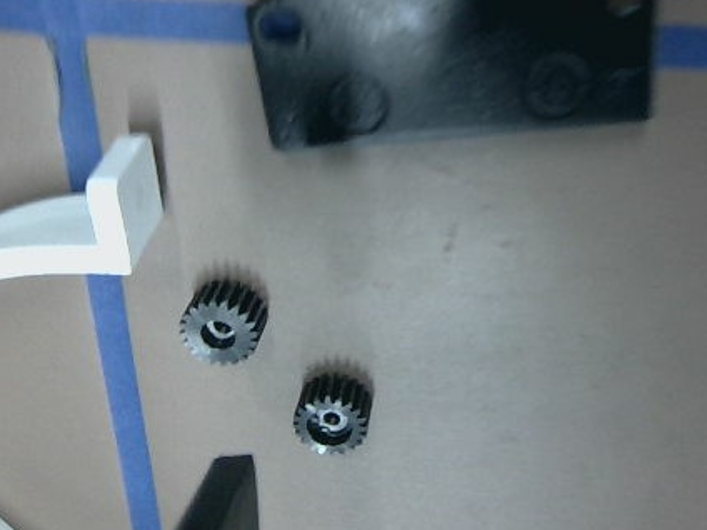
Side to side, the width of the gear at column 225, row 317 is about 2.3 centimetres.
